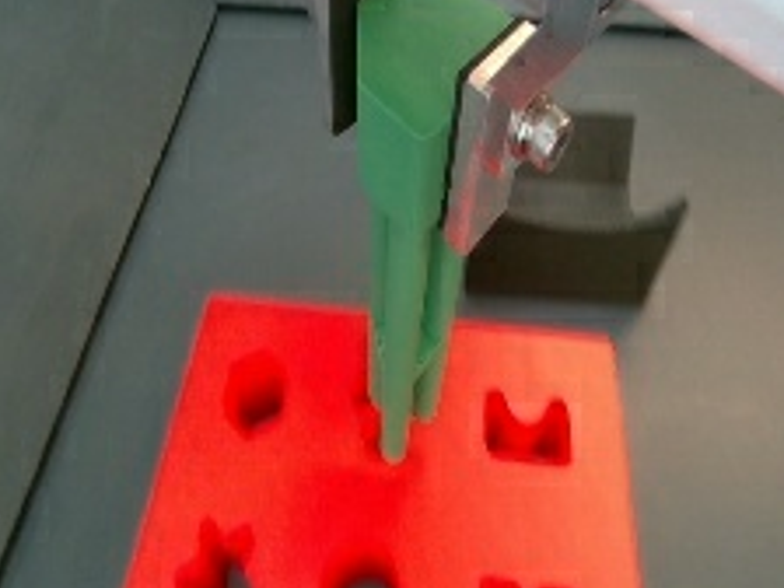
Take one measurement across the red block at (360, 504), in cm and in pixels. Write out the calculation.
Real span ≈ 22.5 cm
Opposite edges: (152, 504), (628, 504)
Span in pixels = 628 - 152 = 476 px
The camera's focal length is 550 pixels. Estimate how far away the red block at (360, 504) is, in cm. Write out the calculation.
Depth = focal length × real span / span in pixels = 550 × 22.5 / 476 = 26.0 cm
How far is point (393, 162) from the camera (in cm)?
12.1
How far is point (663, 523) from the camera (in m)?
0.30
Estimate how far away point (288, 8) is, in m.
0.53
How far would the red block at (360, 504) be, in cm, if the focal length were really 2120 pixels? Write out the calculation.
Depth = focal length × real span / span in pixels = 2120 × 22.5 / 476 = 100.2 cm
